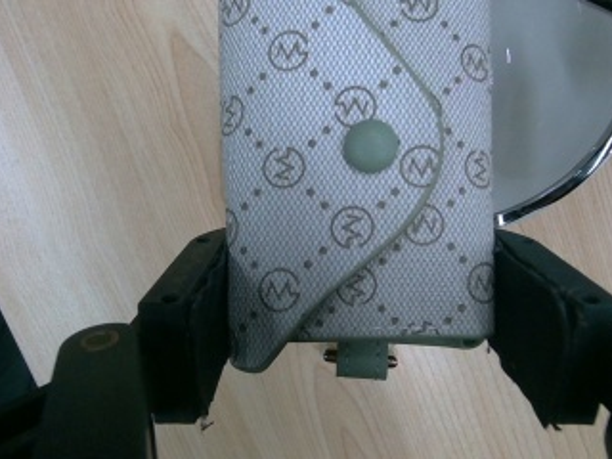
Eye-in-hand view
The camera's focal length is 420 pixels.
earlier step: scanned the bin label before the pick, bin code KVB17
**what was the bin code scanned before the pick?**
the bin code was KVB17.

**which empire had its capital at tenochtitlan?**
the aztec empire

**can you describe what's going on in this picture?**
a grey patterned pouch with circled letter-like logos and a green button is between two dark gripper fingers. below it is a light wood-look surface, and part of a pale round item with a shiny rim shows on the right.

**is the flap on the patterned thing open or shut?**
it's shut

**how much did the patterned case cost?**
i can't tell what it cost from a photo.

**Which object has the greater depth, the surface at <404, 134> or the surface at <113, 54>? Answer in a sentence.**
In terms of distance to the camera, between the surface at <404, 134> and the surface at <113, 54> the larger belongs to the surface at <113, 54>.

